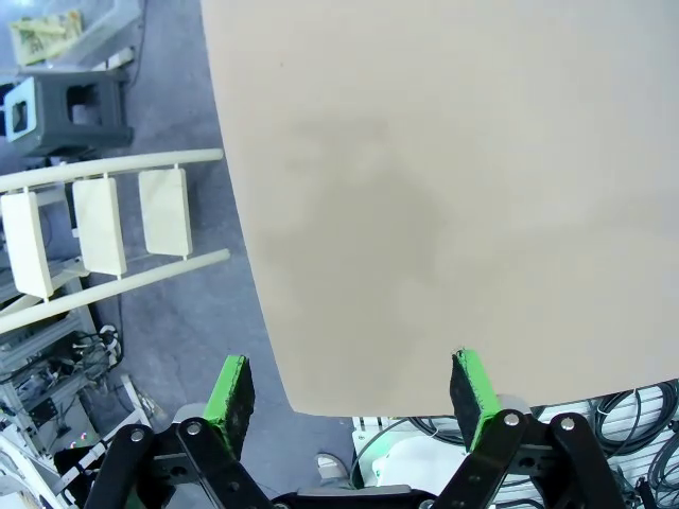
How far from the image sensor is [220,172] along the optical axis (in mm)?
1276

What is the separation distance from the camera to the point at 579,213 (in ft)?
0.945

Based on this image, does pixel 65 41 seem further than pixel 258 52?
Yes

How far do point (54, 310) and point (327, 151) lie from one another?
3.268ft

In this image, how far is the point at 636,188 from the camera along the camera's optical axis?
0.869 feet

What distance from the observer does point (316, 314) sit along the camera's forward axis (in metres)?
0.384

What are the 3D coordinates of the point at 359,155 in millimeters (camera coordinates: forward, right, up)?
(325, 17, 91)

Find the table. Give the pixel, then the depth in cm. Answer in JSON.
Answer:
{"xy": [424, 159], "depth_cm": 31.2}

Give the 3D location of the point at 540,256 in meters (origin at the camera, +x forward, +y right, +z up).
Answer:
(0.309, 0.178, 0.003)

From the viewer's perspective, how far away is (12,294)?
1.262 meters

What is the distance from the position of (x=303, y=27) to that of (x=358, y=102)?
8.8cm

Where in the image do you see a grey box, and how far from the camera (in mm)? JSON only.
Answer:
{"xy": [64, 106], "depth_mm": 1055}

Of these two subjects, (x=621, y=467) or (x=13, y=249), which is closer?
(x=621, y=467)

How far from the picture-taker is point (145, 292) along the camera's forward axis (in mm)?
1557

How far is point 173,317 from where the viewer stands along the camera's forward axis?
5.071 feet

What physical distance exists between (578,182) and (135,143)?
1.517m

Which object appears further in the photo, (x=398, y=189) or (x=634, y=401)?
(x=634, y=401)

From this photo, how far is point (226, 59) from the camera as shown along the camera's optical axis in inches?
12.84

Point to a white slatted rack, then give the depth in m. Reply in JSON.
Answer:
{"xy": [96, 223], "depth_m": 1.033}

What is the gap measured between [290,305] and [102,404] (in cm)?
236.2
